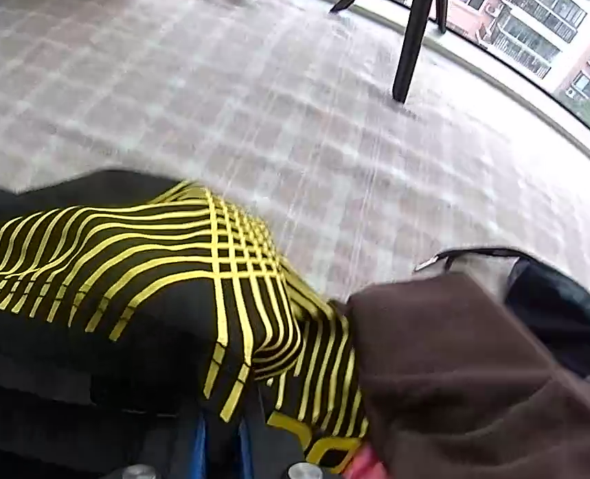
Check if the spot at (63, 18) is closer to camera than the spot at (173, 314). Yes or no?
No.
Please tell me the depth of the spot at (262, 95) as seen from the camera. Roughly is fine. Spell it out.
Thirty-three centimetres.
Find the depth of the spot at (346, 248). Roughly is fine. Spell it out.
Twenty-seven centimetres.
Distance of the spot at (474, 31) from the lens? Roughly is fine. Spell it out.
Forty-eight centimetres.
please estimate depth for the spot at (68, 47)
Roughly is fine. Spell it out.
Thirty-one centimetres.
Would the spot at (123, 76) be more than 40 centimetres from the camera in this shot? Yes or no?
No.
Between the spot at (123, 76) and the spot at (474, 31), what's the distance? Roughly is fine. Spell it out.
Forty-five centimetres.
